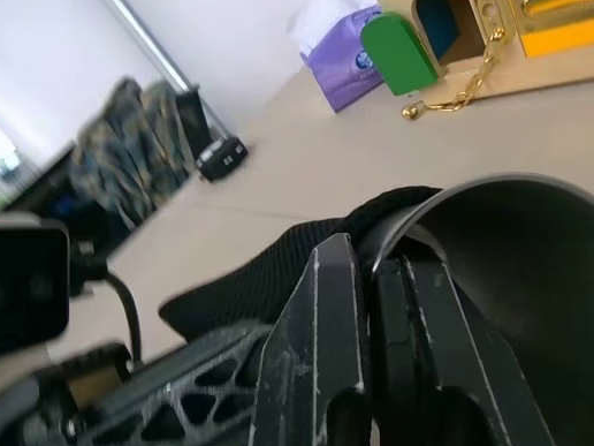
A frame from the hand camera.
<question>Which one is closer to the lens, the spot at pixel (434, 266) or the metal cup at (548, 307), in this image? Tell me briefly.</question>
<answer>Going with the spot at pixel (434, 266).</answer>
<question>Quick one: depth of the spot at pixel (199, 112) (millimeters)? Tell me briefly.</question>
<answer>Estimated at 923 millimeters.</answer>
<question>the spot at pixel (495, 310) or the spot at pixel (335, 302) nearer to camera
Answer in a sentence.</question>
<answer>It looks like the spot at pixel (335, 302) is nearer.</answer>
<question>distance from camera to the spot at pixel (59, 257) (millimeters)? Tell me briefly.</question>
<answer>Depth: 157 millimeters.</answer>
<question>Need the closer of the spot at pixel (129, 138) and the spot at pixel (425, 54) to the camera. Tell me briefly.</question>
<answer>The spot at pixel (425, 54).</answer>
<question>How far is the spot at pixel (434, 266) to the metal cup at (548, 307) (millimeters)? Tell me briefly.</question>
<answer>55 millimeters</answer>
